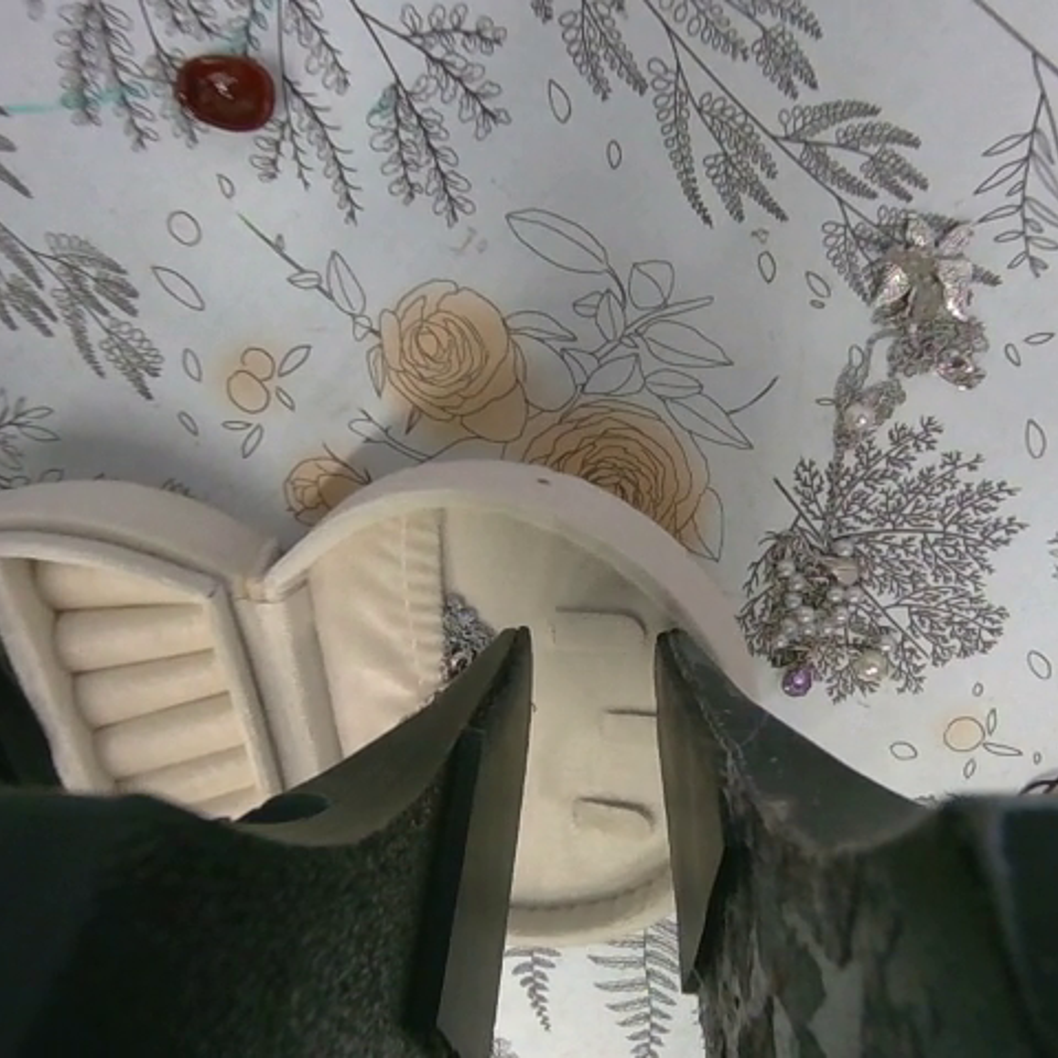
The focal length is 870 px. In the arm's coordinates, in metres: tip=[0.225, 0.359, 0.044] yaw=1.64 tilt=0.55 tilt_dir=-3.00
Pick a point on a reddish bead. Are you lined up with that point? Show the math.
Reddish bead: at (225, 89)
Spot straight below the gripper: (598, 619)
Gap right in the image ≈ -0.065 m
Gap up in the image ≈ 0.092 m
Image right, in the arm's axes = (cos(yaw), sin(yaw)) = (cos(1.64), sin(1.64)) = (-0.069, 0.998)
Image up, in the arm's axes = (-sin(yaw), cos(yaw)) = (-0.998, -0.069)
Move = gap right × image right + gap up × image up = -0.065 × (-0.069, 0.998) + 0.092 × (-0.998, -0.069) = (-0.087, -0.071) m
New position = tip + move = (0.225, 0.359) + (-0.087, -0.071) = (0.138, 0.288) m
Distance to move = √((-0.087)² + (-0.071)²) = 0.112 m
Lined up (within 0.02 m)? 0.112 ≥ 0.02, so no
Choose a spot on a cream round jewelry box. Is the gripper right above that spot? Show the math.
Cream round jewelry box: at (201, 671)
Spot straight below the gripper: (598, 619)
Gap right in the image ≈ -0.082 m
Gap up in the image ≈ -0.016 m
Image right, in the arm's axes = (cos(yaw), sin(yaw)) = (cos(1.64), sin(1.64)) = (-0.069, 0.998)
Image up, in the arm's axes = (-sin(yaw), cos(yaw)) = (-0.998, -0.069)
Move = gap right × image right + gap up × image up = -0.082 × (-0.069, 0.998) + (-0.016) × (-0.998, -0.069) = (0.022, -0.081) m
New position = tip + move = (0.225, 0.359) + (0.022, -0.081) = (0.247, 0.278) m
Distance to move = √(0.022² + (-0.081)²) = 0.084 m
Lined up (within 0.02 m)? 0.084 ≥ 0.02, so no
